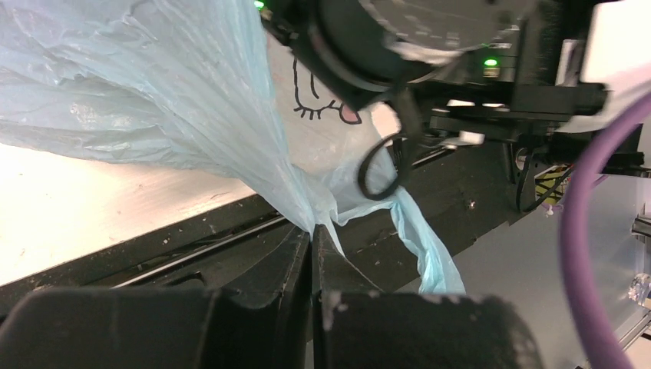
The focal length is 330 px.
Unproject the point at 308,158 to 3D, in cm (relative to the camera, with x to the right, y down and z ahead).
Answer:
(-1.2, -2.5, 27.9)

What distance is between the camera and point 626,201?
62.0 cm

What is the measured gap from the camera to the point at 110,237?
0.259m

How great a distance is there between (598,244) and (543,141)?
28.8 centimetres

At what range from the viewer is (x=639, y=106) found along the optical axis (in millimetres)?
131

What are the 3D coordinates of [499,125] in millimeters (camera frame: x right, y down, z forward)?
(84, -30, 158)

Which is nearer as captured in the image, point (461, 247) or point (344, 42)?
point (344, 42)

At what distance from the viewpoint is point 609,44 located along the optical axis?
0.441 ft

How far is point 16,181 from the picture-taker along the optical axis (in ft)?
0.747

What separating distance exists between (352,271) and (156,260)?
246 millimetres

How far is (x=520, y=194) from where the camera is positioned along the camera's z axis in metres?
0.466

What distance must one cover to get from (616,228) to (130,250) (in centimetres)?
79.2

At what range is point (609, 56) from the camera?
134 millimetres

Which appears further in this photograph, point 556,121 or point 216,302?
point 556,121

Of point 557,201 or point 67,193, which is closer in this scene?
point 67,193

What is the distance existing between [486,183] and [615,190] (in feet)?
1.155

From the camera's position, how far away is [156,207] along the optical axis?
270 mm

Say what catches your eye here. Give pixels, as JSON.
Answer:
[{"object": "bag", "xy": [153, 92]}]
